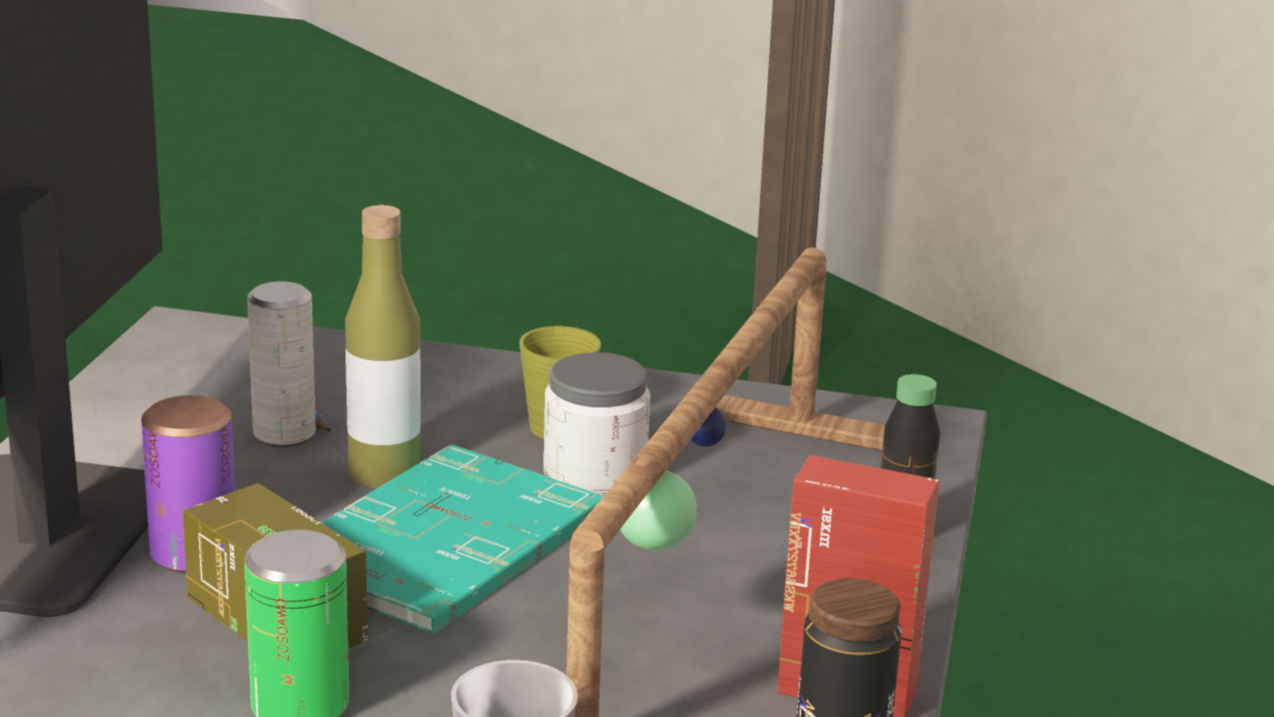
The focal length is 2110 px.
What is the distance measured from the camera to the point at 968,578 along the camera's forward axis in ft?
10.930

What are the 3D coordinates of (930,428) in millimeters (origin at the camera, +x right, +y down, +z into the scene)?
(229, 54, 1642)

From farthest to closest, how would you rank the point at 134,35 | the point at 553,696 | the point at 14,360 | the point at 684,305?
1. the point at 684,305
2. the point at 134,35
3. the point at 14,360
4. the point at 553,696

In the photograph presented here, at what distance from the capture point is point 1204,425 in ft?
12.321

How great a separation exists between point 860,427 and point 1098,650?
144.9cm

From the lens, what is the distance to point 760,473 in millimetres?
1782

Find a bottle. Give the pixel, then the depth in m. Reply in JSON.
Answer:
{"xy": [382, 359], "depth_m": 1.685}

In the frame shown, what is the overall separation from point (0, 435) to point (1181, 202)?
82.51 inches

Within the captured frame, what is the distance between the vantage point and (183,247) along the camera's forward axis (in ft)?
14.690

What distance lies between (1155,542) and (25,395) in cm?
232.2

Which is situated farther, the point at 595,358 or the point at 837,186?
the point at 837,186

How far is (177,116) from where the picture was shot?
17.320 ft

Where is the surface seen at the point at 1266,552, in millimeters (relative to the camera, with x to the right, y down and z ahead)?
(1028, 317, 3442)

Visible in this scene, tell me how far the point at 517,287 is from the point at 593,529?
3035mm

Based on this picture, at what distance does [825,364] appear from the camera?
405.5cm

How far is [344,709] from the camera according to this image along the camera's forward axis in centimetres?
143.1

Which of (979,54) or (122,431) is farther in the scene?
(979,54)

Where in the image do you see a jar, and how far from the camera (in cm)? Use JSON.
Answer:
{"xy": [594, 419], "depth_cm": 169.5}

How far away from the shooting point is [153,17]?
6083 mm
